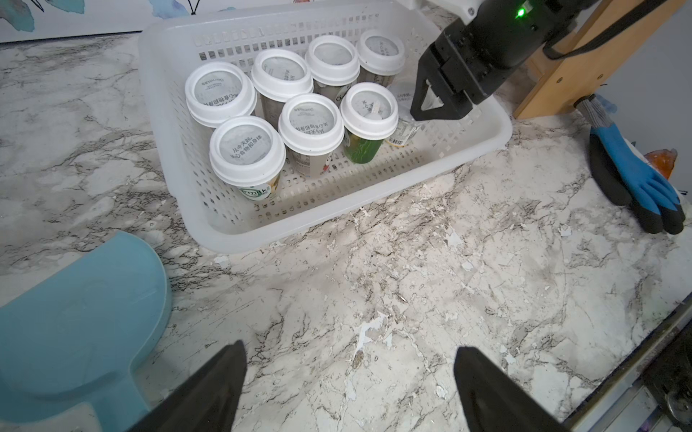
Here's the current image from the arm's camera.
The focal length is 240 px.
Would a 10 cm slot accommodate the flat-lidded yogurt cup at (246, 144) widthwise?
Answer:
yes
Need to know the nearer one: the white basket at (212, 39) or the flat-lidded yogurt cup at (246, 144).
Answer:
the flat-lidded yogurt cup
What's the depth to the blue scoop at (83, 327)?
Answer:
22.8 cm
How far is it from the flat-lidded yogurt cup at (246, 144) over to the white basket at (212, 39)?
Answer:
14.9 cm
